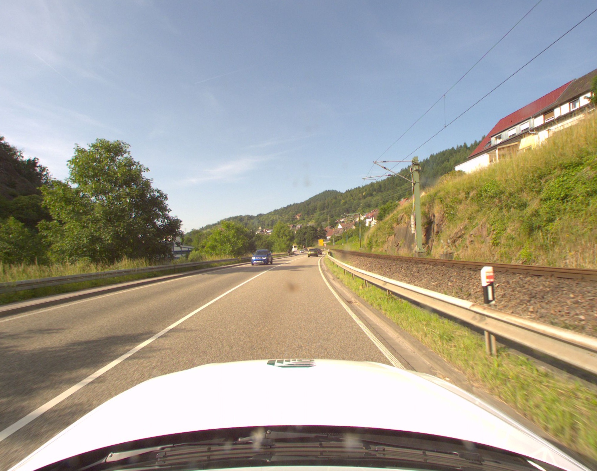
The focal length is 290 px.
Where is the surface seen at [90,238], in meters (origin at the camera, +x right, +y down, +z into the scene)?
(-11.95, 0.17, 16.09)

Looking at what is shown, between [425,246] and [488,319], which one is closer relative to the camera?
[488,319]

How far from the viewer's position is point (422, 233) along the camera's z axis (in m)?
25.3

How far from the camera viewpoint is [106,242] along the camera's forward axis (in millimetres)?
15990

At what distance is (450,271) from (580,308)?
4.39 m

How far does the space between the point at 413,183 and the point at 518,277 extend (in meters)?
18.3

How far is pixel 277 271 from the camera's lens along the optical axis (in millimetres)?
18599

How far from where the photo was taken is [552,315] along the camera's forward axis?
470 cm

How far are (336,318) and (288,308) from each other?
143 cm

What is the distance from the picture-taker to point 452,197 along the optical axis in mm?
20988

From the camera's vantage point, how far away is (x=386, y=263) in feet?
46.5

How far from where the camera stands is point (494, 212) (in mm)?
14712

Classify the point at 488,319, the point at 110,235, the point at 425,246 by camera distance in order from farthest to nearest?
the point at 425,246, the point at 110,235, the point at 488,319

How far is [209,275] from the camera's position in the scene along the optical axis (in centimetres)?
1635

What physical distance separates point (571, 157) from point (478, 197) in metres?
5.87

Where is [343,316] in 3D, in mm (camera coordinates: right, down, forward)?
(968, 1774, 6339)

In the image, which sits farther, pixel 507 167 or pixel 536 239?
pixel 507 167

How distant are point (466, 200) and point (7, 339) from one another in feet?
70.2

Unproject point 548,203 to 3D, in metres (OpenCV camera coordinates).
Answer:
(9.94, -1.23, 12.10)

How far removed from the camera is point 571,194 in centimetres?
1128

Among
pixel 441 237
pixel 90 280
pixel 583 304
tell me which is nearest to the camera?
pixel 583 304

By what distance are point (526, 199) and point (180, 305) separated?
48.2 feet

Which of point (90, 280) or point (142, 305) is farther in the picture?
point (90, 280)
